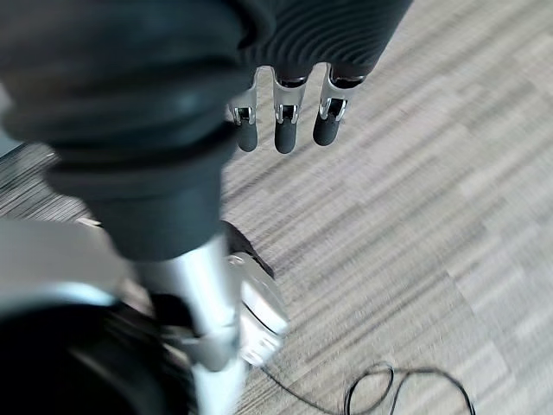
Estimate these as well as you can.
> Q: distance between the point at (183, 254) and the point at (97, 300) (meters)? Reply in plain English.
The 3D distance between the point at (183, 254) and the point at (97, 300) comes to 0.063 m.
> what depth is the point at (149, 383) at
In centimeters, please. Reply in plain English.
The estimated depth of the point at (149, 383) from the camera is 13.6 cm.
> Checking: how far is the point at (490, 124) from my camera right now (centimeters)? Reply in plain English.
The estimated depth of the point at (490, 124) from the camera is 65.3 cm.
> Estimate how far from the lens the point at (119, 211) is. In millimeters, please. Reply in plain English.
The point at (119, 211) sits 86 mm from the camera.
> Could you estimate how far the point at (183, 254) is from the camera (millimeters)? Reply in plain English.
The point at (183, 254) sits 103 mm from the camera.
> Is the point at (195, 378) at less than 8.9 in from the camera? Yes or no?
yes
